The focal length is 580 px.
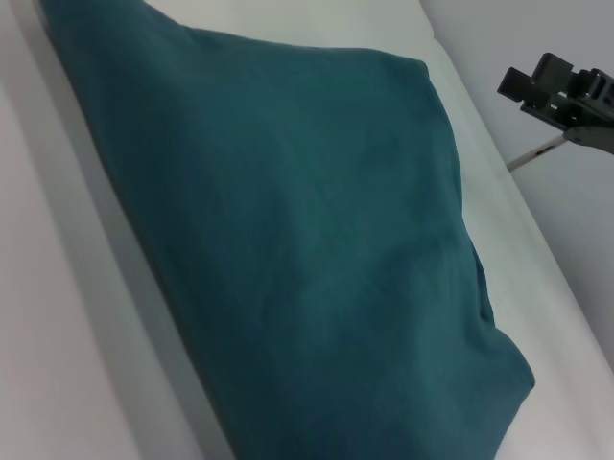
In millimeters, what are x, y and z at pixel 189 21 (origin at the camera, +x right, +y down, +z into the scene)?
(-59, -113, 314)

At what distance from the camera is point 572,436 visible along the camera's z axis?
482 mm

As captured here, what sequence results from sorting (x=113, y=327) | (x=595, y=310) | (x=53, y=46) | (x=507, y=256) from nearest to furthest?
1. (x=113, y=327)
2. (x=53, y=46)
3. (x=507, y=256)
4. (x=595, y=310)

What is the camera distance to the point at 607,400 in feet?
2.02

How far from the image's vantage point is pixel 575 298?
2.314 ft

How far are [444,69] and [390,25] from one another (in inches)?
5.18

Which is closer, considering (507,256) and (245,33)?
(245,33)

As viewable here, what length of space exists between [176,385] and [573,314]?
579mm

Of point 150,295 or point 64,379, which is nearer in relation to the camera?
point 64,379

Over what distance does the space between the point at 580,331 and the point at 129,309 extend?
59.1cm

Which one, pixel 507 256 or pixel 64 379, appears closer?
pixel 64 379

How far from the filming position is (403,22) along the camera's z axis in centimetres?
68.2

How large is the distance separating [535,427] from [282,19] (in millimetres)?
346

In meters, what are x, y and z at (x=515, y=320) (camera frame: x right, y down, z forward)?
(0.184, 0.075, 0.505)

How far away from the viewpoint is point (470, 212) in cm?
55.1

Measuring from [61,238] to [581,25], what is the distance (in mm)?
695

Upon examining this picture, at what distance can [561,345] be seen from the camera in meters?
0.58

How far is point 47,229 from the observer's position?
192 mm

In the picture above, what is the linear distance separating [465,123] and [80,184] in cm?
56.2

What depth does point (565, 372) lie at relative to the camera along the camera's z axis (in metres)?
0.55

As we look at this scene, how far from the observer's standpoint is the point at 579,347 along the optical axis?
0.62 meters

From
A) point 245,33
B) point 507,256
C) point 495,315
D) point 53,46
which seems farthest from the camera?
point 507,256

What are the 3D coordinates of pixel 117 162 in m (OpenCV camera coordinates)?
(-0.072, -0.028, 0.229)
